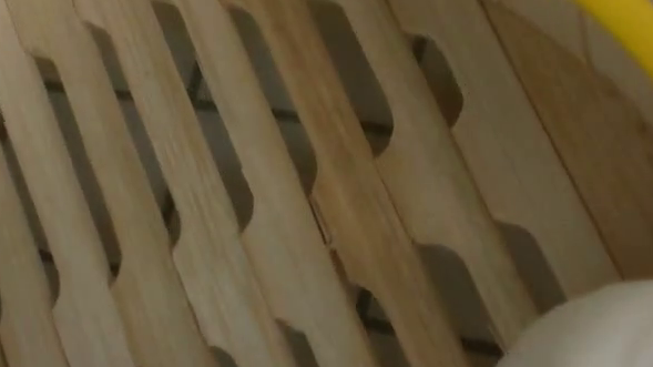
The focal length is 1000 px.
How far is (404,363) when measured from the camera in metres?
0.177

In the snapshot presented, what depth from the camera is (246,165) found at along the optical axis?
0.627 ft

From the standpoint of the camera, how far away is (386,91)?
0.185 meters

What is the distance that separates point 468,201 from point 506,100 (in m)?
0.018

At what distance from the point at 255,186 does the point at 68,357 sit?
0.164ft

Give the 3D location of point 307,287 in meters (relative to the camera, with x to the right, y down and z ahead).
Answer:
(-0.003, 0.019, 0.182)

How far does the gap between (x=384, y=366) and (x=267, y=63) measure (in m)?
0.062

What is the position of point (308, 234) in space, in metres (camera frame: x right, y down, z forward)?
(-0.003, 0.009, 0.185)

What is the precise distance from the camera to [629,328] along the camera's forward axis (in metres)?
0.118

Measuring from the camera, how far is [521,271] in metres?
0.175

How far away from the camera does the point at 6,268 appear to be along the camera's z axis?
200 mm

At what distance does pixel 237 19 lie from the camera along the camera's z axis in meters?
0.199

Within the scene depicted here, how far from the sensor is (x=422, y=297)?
0.176 metres

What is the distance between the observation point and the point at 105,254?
0.197 meters

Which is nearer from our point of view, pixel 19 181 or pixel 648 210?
pixel 648 210

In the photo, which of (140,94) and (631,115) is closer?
(631,115)

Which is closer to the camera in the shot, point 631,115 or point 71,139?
point 631,115

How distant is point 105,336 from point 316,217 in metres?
0.047

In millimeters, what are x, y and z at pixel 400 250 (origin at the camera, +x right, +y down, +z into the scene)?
(13, 12, 179)
